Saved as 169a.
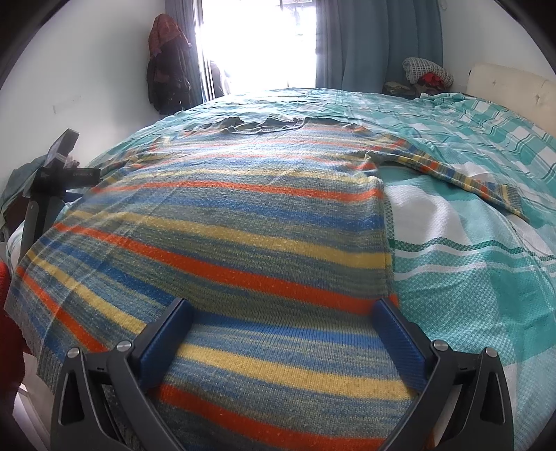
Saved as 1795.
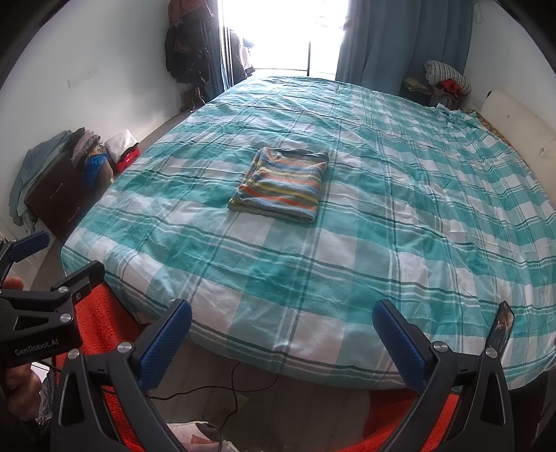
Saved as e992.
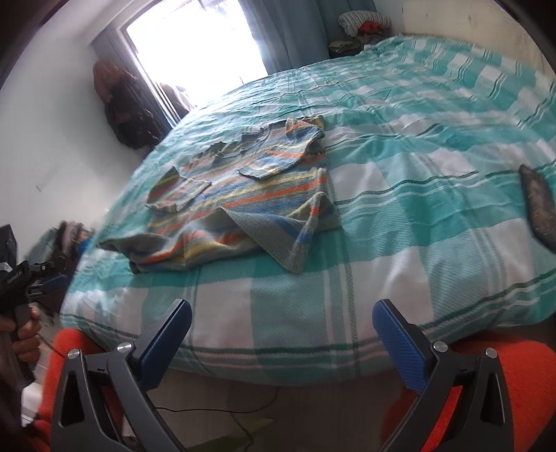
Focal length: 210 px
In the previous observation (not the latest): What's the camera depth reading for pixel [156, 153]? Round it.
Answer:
approx. 0.63 metres
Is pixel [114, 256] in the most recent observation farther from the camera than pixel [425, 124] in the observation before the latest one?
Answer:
no
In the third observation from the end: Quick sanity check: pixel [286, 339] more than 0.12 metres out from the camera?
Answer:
no
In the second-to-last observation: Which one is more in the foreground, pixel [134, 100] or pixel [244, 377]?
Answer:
pixel [244, 377]
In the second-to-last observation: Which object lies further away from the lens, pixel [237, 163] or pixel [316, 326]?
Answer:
pixel [237, 163]
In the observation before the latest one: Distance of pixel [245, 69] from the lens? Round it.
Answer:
approx. 2.39 metres
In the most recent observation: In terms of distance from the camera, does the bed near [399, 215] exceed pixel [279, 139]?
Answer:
no
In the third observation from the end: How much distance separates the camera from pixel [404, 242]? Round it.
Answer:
approx. 0.12 metres
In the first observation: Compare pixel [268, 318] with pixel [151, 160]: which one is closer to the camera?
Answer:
pixel [268, 318]
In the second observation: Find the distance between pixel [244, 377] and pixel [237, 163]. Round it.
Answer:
approx. 0.72 metres
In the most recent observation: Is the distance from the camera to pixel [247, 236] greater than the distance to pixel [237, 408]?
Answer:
no
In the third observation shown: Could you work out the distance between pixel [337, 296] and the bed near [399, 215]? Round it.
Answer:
approx. 0.11 metres
